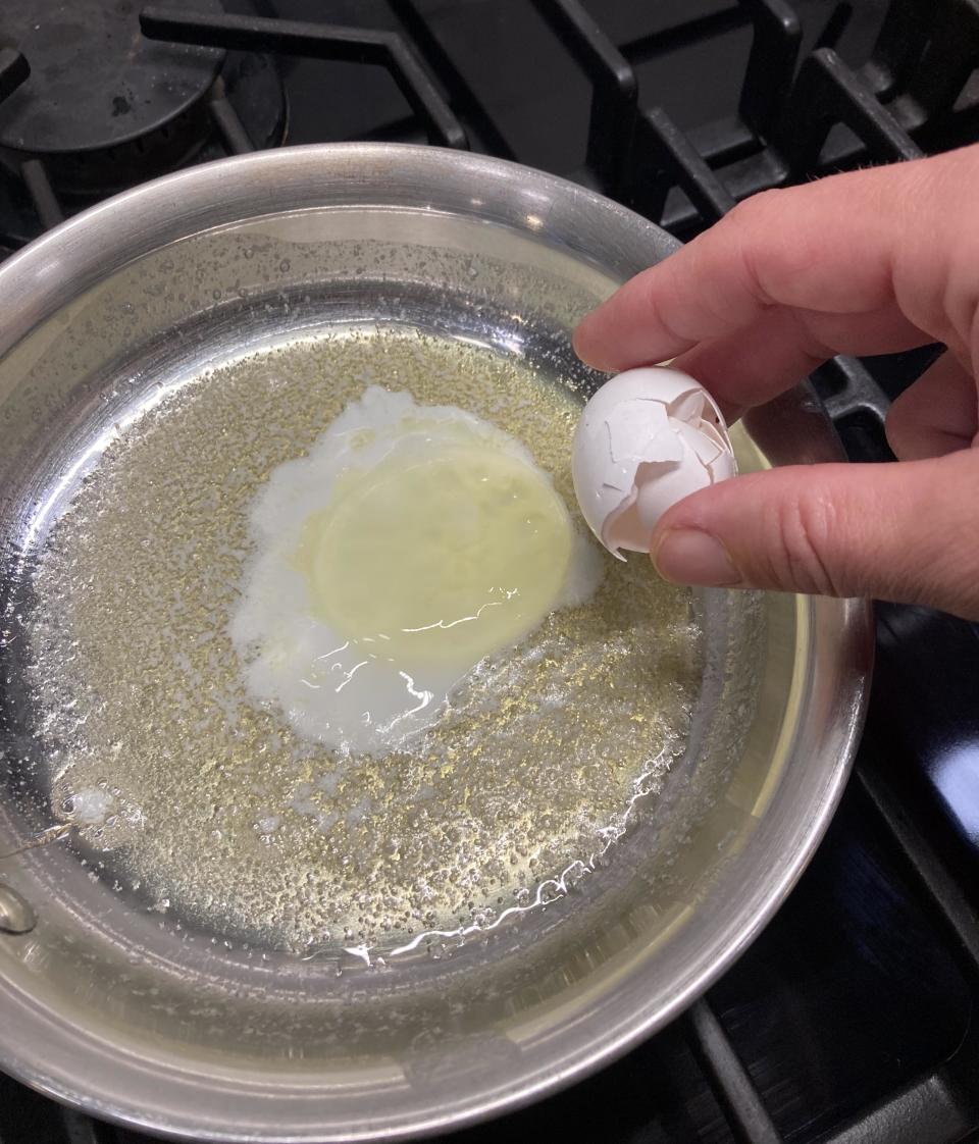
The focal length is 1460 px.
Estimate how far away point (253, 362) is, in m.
0.440
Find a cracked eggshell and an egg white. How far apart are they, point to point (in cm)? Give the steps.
Cracked eggshell: pixel (647, 453), depth: about 35.3 cm
Egg white: pixel (367, 660), depth: about 39.0 cm
Gap across the image: about 8.8 cm
Depth gap = 39.0 - 35.3 = 3.7 cm
Straight-line distance = sqrt(gap across the image^2 + depth gap^2) = sqrt(8.8^2 + 3.7^2) = 9.5 cm
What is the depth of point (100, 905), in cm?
37.0
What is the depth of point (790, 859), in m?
0.333
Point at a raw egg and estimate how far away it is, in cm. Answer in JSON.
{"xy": [399, 568], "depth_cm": 40.0}
